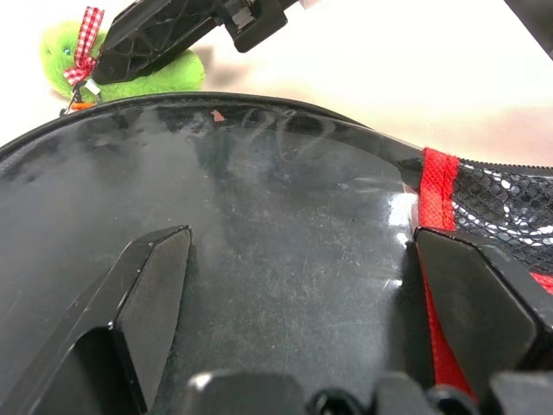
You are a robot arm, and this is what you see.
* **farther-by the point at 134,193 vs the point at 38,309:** 1.0 inches
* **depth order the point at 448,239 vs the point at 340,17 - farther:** the point at 340,17
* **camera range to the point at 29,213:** 4.5 inches
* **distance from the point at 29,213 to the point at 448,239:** 5.1 inches
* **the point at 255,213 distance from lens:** 4.4 inches
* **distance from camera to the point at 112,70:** 6.4 inches
